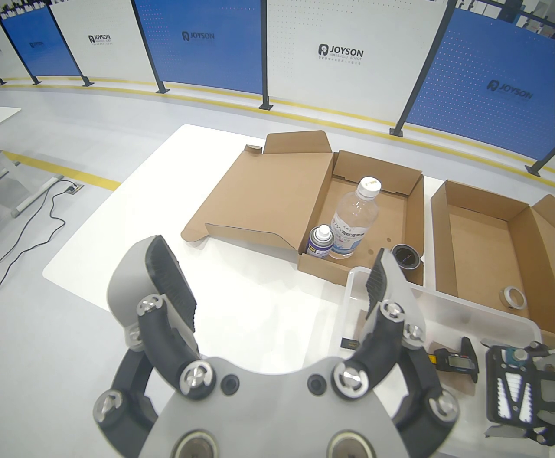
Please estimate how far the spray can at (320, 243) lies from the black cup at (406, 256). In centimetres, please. 16
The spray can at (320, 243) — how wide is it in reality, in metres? 0.04
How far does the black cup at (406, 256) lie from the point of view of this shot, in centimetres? 37
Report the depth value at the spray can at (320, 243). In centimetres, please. 34
